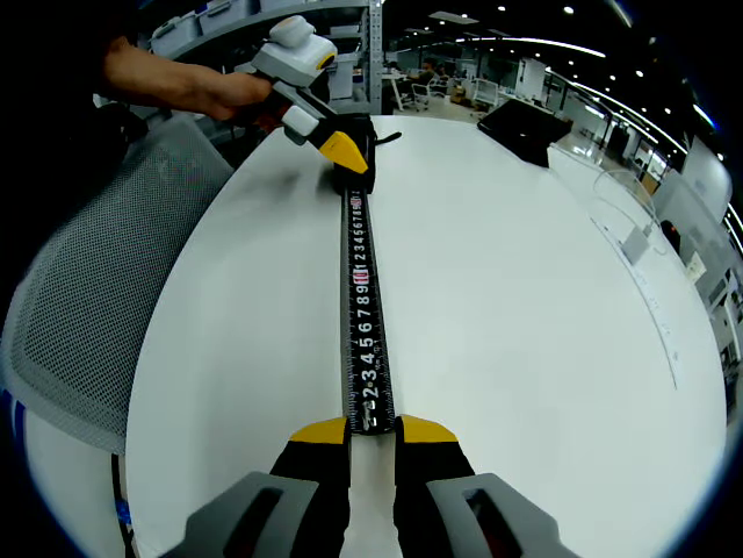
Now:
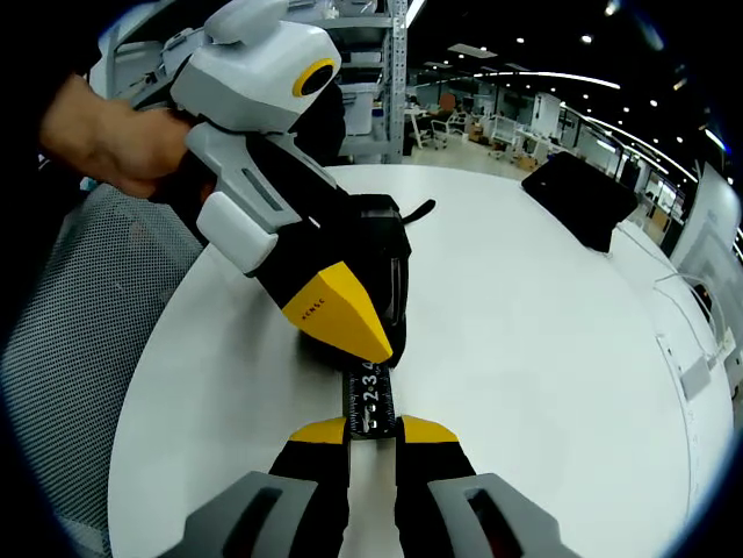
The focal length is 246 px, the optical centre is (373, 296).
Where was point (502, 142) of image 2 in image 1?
[484, 103]
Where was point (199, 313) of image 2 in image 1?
[244, 194]
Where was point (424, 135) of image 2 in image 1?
[405, 98]
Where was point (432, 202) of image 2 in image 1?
[399, 134]
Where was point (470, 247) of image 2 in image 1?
[423, 154]
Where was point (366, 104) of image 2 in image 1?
[347, 71]
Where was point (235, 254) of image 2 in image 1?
[300, 128]
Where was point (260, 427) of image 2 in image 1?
[295, 225]
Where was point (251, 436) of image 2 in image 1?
[289, 230]
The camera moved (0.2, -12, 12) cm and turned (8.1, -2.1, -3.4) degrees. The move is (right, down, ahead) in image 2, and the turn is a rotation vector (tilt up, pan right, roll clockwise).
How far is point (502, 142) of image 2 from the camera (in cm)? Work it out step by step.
Match in image 1: (484, 103)
Lens distortion: too large to triangulate
Depth by eye ≈ 330.1 cm
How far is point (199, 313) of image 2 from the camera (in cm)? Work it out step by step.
Match in image 1: (244, 194)
Lens distortion: too large to triangulate
Depth by eye ≈ 18.0 cm
